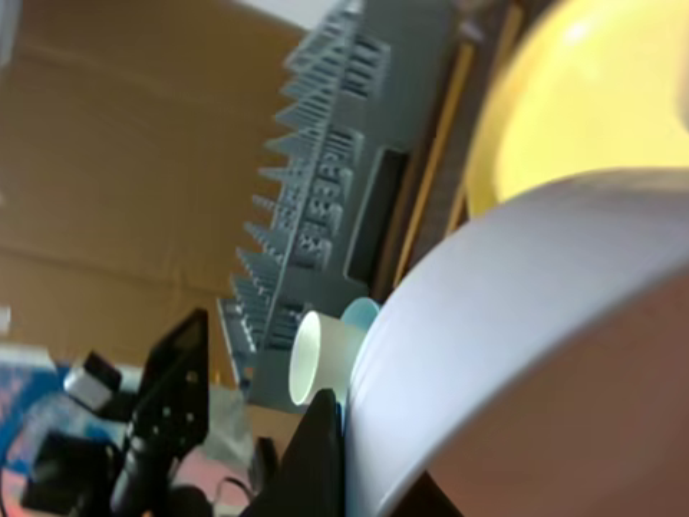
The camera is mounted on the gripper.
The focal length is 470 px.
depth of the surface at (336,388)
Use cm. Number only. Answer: 35.8
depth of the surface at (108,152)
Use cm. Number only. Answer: 91.7
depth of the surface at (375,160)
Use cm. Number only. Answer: 49.7
